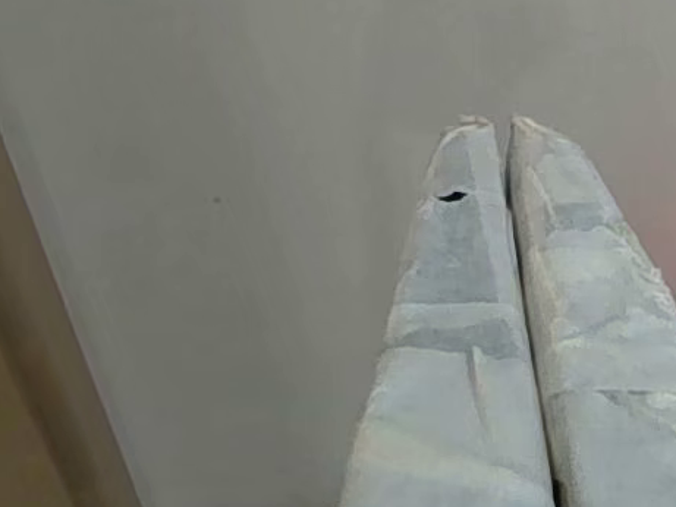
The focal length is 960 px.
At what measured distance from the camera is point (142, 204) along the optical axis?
0.651 meters

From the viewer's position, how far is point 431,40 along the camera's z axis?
2.036ft

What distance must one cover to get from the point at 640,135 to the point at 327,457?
397mm

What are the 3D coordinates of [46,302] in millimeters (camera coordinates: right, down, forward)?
(-158, 26, 539)

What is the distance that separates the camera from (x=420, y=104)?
651mm

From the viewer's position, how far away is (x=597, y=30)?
644 mm

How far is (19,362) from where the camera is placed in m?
0.513

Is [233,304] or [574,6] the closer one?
[574,6]

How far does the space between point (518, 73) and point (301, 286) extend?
0.745ft

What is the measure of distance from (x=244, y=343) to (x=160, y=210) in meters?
0.148

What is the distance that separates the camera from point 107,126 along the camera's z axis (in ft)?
1.992

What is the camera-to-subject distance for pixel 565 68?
25.93 inches

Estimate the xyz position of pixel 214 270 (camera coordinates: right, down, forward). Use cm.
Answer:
(-8.8, 1.2, 70.3)

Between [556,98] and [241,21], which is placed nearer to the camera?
[241,21]

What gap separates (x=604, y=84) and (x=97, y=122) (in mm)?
351

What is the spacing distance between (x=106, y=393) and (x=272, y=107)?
27.3 centimetres

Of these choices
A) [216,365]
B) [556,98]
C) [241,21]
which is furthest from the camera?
[216,365]

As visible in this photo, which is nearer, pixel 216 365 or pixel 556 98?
pixel 556 98

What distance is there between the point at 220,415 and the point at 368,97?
310 millimetres

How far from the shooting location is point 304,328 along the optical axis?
30.01 inches

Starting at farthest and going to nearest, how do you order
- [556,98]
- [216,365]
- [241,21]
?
1. [216,365]
2. [556,98]
3. [241,21]

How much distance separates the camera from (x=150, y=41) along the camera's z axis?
0.577 meters

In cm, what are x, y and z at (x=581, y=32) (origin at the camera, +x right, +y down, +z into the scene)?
(16.8, -15.2, 64.3)
